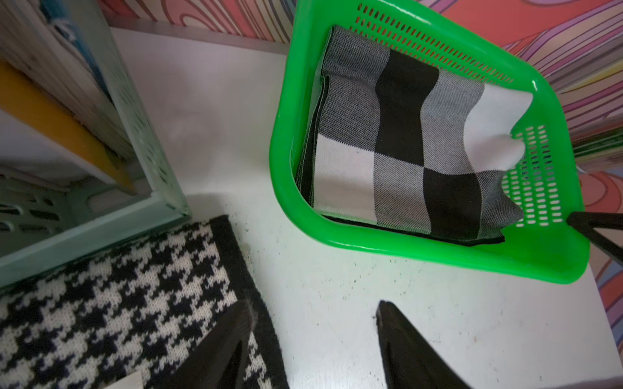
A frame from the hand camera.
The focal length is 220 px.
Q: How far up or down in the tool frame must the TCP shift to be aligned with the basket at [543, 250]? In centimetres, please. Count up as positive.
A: -9.8
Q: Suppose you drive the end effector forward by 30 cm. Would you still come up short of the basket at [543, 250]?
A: no
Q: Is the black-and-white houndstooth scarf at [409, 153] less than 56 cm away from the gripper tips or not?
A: yes
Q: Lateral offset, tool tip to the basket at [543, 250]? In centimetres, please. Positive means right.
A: 29.3
